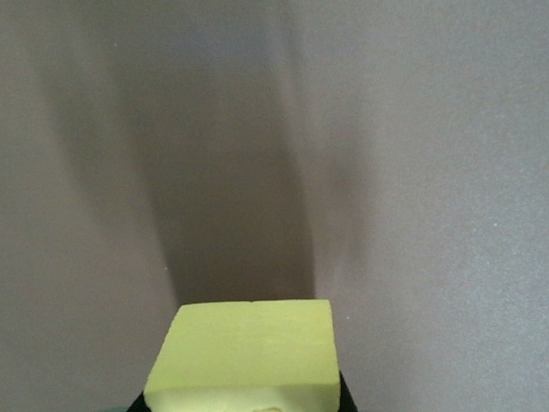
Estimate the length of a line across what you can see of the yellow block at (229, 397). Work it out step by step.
Real size: about 5.6 cm
Endpoints: (145, 397), (338, 397)
Size in pixels = 338 - 145 = 193 px
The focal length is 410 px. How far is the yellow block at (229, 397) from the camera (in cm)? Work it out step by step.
Depth = focal length * real size / size in pixels = 410 * 5.6 / 193 = 11.9 cm
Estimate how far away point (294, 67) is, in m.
0.166
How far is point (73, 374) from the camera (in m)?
0.257
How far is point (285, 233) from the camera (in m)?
0.192
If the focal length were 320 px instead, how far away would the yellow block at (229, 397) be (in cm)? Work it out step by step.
Depth = focal length * real size / size in pixels = 320 * 5.6 / 193 = 9.3 cm
